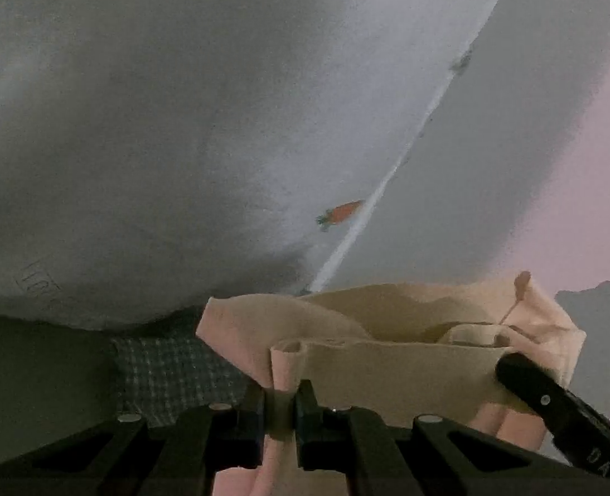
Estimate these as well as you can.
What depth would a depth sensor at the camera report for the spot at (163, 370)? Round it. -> 17 in
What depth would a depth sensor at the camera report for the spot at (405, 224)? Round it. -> 21 in
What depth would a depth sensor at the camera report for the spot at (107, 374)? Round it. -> 18 in
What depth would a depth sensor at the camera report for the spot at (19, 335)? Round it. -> 17 in
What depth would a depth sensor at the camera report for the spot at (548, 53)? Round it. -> 15 in
